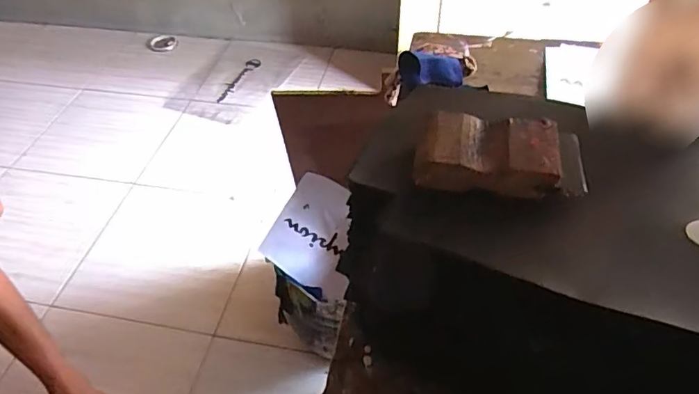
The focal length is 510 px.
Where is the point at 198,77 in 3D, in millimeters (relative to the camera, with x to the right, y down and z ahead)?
(-513, -405, 1737)

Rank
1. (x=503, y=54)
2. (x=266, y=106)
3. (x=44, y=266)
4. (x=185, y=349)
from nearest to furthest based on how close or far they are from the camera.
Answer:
(x=503, y=54) → (x=185, y=349) → (x=44, y=266) → (x=266, y=106)

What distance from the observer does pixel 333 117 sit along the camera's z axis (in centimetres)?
82.3

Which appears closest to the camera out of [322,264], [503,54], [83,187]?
[503,54]

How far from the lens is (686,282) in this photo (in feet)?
0.889

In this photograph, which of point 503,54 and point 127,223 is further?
point 127,223

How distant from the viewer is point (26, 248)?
126.6 cm

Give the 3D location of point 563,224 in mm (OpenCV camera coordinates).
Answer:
(124, 16, 297)

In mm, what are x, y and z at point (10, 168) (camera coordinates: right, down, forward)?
(-973, -81, 1466)

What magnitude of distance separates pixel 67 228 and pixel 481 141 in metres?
1.274

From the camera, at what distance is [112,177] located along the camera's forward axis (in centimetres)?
143.1

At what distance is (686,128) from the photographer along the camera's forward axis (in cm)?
34.0

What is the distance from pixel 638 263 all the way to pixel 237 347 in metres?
0.934

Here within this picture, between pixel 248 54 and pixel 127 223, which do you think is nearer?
pixel 127 223

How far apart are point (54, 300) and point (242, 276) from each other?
42.9cm

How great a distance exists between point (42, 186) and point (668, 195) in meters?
1.522

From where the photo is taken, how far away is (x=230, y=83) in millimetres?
1716

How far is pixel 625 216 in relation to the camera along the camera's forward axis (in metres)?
0.300

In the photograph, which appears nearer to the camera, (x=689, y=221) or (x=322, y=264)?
(x=689, y=221)

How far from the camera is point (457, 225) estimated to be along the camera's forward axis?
0.302 m

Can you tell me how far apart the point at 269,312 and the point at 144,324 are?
0.920 ft

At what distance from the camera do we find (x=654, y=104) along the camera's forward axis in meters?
0.343

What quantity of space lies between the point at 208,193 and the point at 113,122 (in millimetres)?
450
